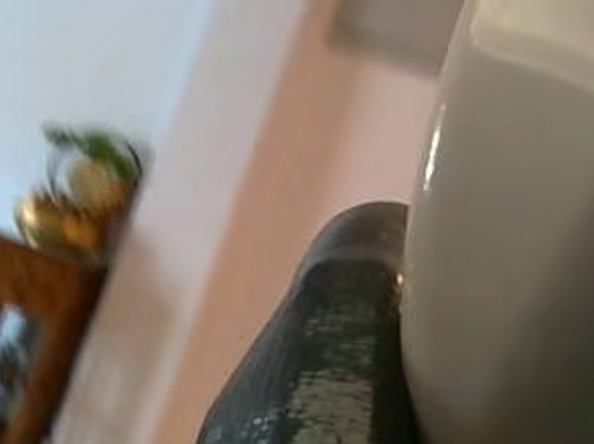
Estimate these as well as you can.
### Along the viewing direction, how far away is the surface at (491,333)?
Roughly 5.5 cm.

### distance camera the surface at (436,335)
5.8 cm, roughly.

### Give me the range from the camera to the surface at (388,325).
Somewhere near 6.2 cm.

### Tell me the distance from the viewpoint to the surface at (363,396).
Estimated at 5.7 cm.

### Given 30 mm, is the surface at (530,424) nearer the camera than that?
no

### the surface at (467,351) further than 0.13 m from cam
no

